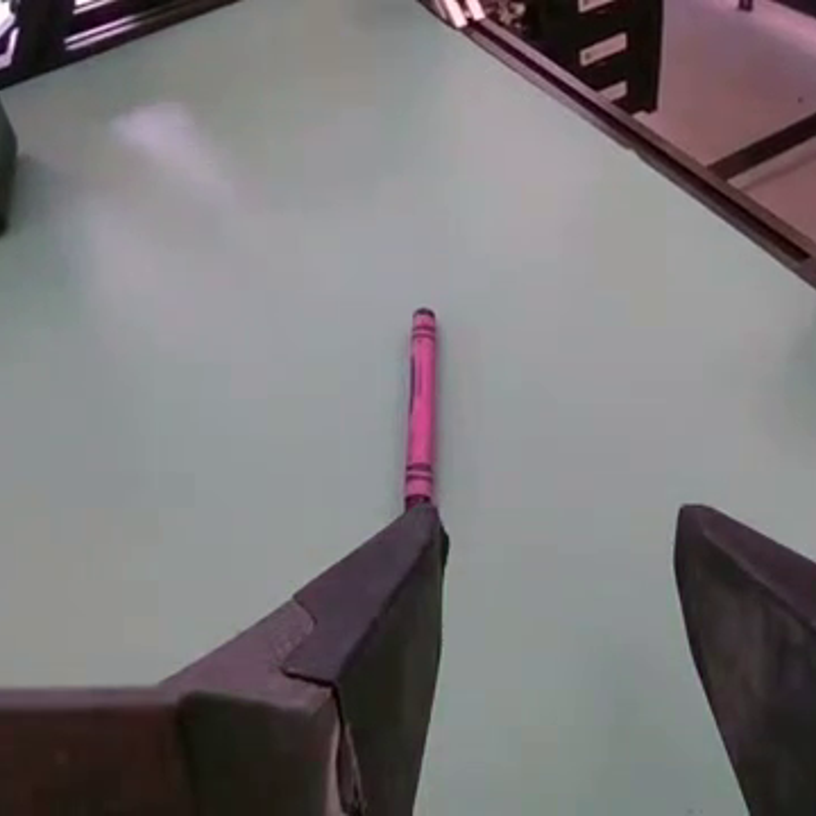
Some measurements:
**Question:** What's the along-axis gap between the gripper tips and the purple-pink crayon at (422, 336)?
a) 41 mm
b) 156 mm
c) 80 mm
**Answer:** b

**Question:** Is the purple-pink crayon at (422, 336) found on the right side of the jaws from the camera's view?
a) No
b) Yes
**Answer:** a

